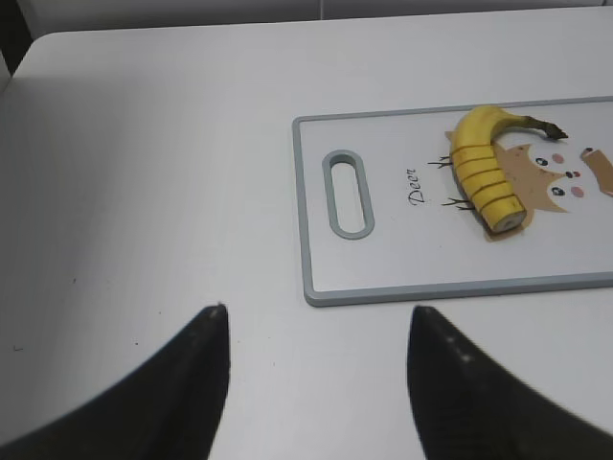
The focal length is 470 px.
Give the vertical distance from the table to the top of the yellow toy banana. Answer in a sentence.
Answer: The top of the yellow toy banana is 3.4 cm above the table.
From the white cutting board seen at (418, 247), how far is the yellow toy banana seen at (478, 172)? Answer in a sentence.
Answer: The Euclidean distance from the white cutting board seen at (418, 247) to the yellow toy banana seen at (478, 172) measures 8.9 cm.
